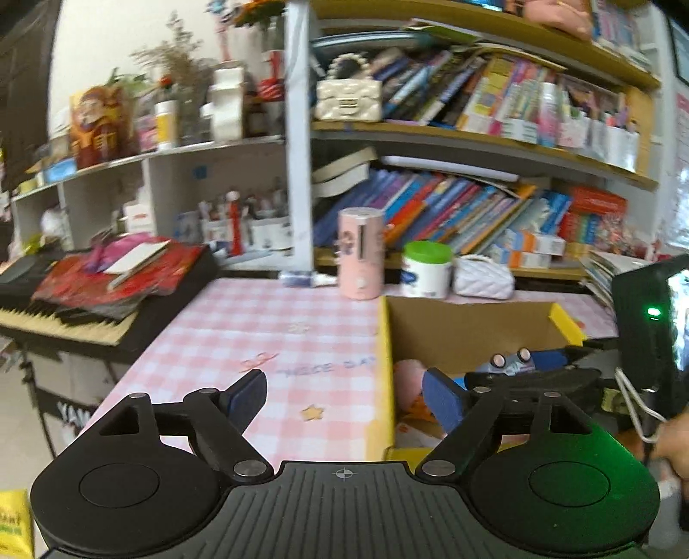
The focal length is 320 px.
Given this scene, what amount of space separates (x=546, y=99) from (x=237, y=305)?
79.4 centimetres

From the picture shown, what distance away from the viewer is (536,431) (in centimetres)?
6.8

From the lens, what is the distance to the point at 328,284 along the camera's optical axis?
65.1 cm

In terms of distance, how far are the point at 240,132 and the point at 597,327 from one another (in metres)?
0.795

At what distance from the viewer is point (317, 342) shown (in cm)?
48.5

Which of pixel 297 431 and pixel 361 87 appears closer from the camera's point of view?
pixel 297 431

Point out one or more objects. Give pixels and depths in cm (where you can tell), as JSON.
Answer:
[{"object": "truck", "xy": [510, 363]}, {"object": "pink checked tablecloth", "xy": [259, 339], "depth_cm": 48.7}]

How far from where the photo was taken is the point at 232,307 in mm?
579

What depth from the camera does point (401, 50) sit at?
508 mm

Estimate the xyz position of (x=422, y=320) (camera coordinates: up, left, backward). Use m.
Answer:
(-0.028, -0.091, -0.378)

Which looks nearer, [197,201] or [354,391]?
[354,391]

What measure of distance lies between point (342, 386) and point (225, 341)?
208 millimetres

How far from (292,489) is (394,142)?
724 mm

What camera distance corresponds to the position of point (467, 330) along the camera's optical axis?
1.250ft

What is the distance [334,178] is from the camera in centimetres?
63.5

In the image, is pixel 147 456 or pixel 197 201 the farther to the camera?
pixel 197 201

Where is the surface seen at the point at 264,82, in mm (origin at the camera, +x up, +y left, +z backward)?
(493, 187, -601)

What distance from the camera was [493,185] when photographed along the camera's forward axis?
0.644 metres
